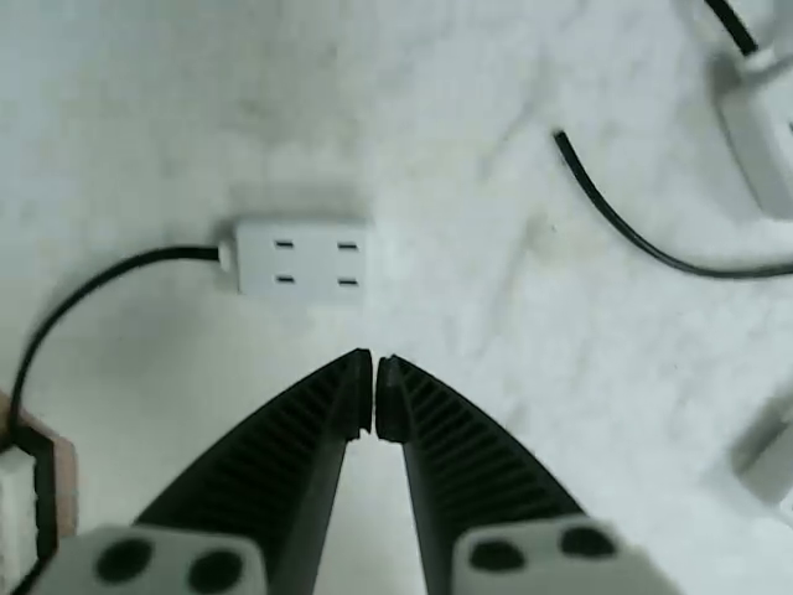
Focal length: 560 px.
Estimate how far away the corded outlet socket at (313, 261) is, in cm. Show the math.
Physical span ~ 4.5 cm
Endpoints: (235, 260), (364, 262)
Apparent span = sqrt((364 - 235)**2 + (262 - 260)**2) = 129 px
Distance from the camera = focal length * physical span / apparent span = 560 * 4.5 / 129 = 19.5 cm
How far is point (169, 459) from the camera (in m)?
0.23
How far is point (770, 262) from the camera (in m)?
0.21
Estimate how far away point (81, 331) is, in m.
0.22
